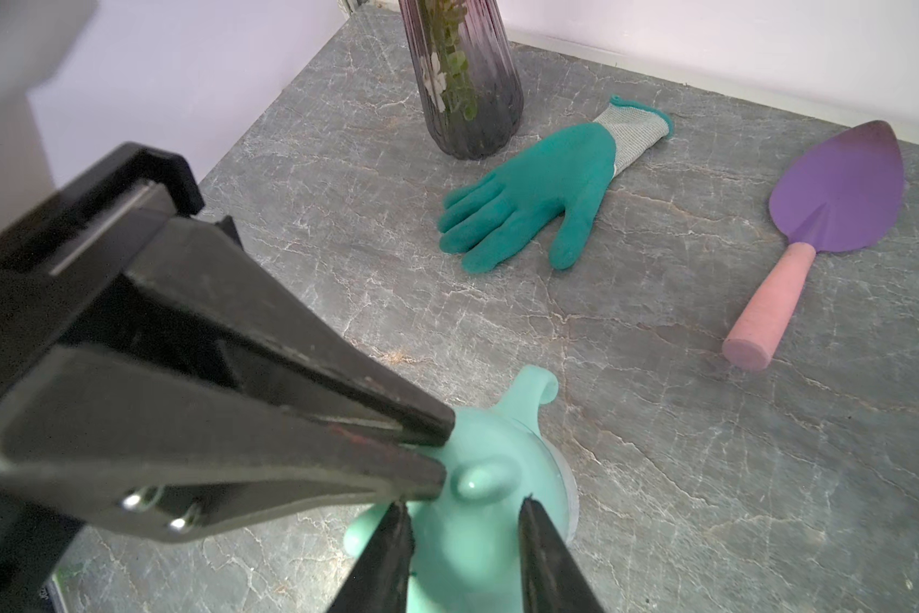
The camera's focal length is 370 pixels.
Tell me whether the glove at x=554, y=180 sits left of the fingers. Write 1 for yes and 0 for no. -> 0
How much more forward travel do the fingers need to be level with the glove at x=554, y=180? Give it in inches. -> about 11.3 inches
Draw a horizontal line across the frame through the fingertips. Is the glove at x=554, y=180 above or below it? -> above
